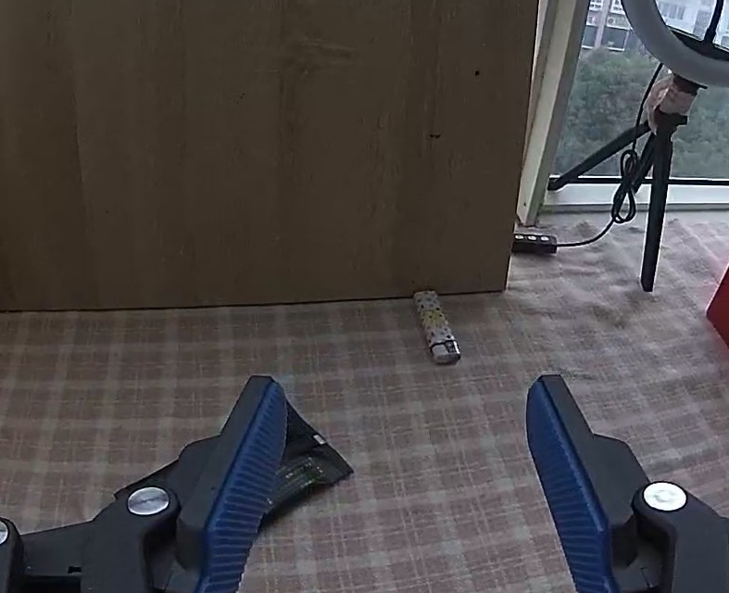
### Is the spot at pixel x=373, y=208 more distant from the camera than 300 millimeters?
yes

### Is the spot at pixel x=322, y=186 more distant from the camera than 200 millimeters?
yes

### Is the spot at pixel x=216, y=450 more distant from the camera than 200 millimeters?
no

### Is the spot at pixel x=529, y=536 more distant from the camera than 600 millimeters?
no

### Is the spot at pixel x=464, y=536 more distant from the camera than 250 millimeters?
yes

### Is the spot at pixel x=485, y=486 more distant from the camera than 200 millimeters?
yes

